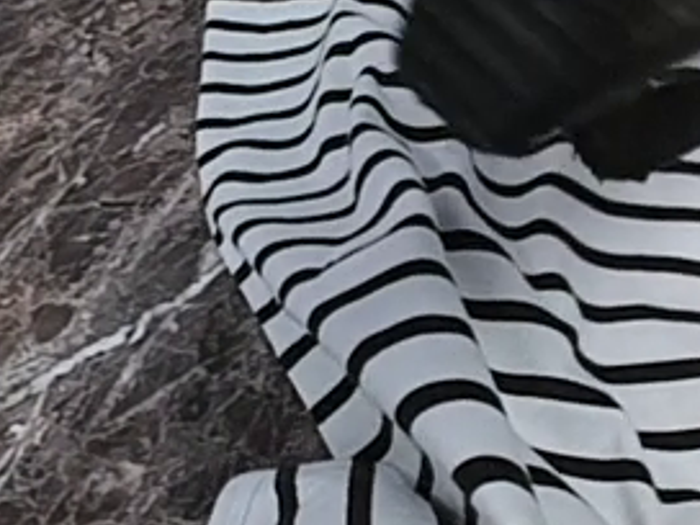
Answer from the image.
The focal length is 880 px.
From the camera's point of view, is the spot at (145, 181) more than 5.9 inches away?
yes
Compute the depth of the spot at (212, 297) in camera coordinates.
0.273 meters
